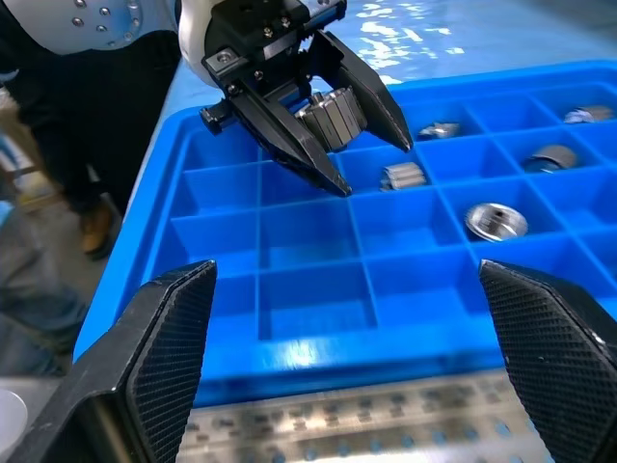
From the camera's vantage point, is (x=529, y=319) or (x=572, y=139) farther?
(x=572, y=139)

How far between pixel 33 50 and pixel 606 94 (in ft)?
1.304

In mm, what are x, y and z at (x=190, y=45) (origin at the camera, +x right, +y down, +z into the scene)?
(-53, -89, 182)

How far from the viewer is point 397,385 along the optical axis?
5.82 inches

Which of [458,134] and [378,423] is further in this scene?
[458,134]

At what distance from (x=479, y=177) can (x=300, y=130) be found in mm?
164

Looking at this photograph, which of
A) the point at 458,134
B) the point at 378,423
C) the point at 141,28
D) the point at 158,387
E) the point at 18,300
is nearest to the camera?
the point at 158,387

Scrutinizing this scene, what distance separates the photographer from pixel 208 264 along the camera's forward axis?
0.099 meters

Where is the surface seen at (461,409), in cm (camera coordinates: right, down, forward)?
(7.2, 8.0, 16.8)

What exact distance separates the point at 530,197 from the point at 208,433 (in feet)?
0.697

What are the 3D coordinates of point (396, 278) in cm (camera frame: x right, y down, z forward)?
(5.0, 2.5, 20.0)

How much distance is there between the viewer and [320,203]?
22.5cm

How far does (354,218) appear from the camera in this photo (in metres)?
0.218

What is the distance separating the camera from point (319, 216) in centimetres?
23.0

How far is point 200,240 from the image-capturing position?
0.233 metres

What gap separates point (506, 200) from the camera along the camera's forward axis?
0.759ft

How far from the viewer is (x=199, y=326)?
87 mm

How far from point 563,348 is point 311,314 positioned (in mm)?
145

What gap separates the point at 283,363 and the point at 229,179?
155 mm

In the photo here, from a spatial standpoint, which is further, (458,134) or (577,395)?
(458,134)

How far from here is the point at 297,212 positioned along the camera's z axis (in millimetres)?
227

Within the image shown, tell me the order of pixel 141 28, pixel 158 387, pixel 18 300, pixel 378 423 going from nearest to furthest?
pixel 158 387
pixel 378 423
pixel 141 28
pixel 18 300

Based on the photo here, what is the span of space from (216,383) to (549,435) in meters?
0.105
